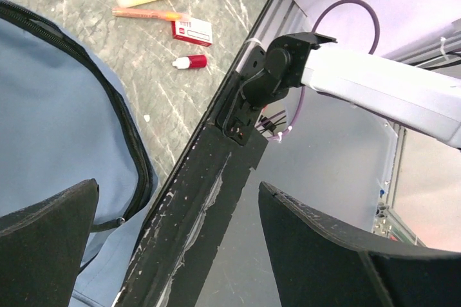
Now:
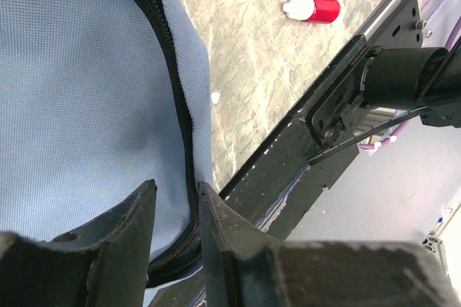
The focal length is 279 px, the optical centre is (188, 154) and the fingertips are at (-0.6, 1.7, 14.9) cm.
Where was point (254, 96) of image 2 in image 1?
[172, 114]
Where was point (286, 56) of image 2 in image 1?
[185, 89]
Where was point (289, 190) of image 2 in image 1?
[221, 171]
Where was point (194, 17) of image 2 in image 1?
[122, 78]
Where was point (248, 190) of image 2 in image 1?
[190, 175]
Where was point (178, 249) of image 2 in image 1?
[138, 196]
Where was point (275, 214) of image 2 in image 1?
[217, 190]
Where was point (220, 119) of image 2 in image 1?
[154, 130]
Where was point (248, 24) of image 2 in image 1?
[155, 76]
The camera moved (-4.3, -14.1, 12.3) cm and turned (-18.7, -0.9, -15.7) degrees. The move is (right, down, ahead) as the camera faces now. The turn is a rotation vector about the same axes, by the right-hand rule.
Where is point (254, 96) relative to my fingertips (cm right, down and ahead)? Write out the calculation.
In image 1: (172, 114)
Lens distortion: small
Without the rotation = (172, 114) rotated by (18.7, 0.9, 15.7) degrees = (201, 11)
Parallax in y = 11 - 96 = -85 px
Pixels from centre = 11 - 154 = -143 px
Depth = (focal length × move down - pixels from centre × move ahead) / parallax = (279 × (-14.1) - (-143) × 12.3) / (-85) = (-3933.9 - (-1758.9)) / (-85) = -2175 / (-85) = 25.6 cm
Right of the camera = (x - centre x) × depth / focal length = (254 - 188) × 25.6 / 279 = 6.1 cm
Down from the camera = (y - centre y) × depth / focal length = (96 - 154) × 25.6 / 279 = -5.3 cm
Offset = (right, down, depth) - fingertips = (6.1, -5.3, 25.6) - (-0.6, 1.7, 14.9) = (6.7, -7.0, 10.7) cm
Between the fingers? no
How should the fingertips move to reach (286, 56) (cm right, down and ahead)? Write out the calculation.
In image 1: (185, 89)
Lens distortion: small
Without the rotation = (185, 89) rotated by (18.7, 0.9, 15.7) degrees = (223, -15)
Parallax in y = -15 - 56 = -71 px
Pixels from centre = -15 - 154 = -169 px
Depth = (focal length × move down - pixels from centre × move ahead) / parallax = (279 × (-14.1) - (-169) × 12.3) / (-71) = (-3933.9 - (-2078.7)) / (-71) = -1855.2 / (-71) = 26.1 cm
Right of the camera = (x - centre x) × depth / focal length = (286 - 188) × 26.1 / 279 = 9.2 cm
Down from the camera = (y - centre y) × depth / focal length = (56 - 154) × 26.1 / 279 = -9.2 cm
Offset = (right, down, depth) - fingertips = (9.2, -9.2, 26.1) - (-0.6, 1.7, 14.9) = (9.8, -10.9, 11.2) cm
Between the fingers? no
